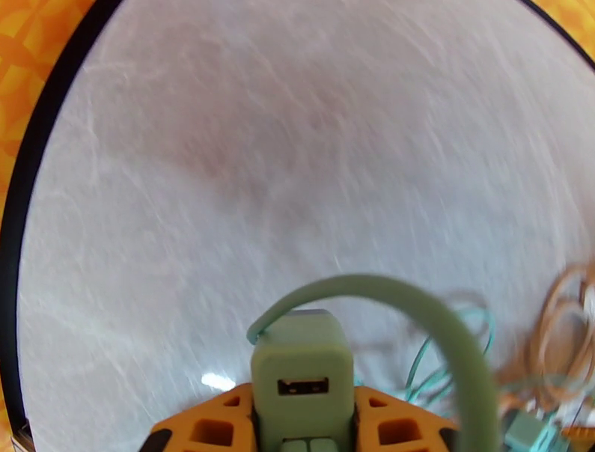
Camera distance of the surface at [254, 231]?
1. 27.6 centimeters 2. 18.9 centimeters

2.

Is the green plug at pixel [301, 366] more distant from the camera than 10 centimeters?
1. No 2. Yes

1.

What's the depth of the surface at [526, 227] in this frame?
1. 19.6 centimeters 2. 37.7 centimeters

1.

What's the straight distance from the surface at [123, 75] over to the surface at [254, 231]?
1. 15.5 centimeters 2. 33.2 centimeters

1.

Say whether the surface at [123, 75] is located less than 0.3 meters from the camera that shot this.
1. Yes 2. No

1.

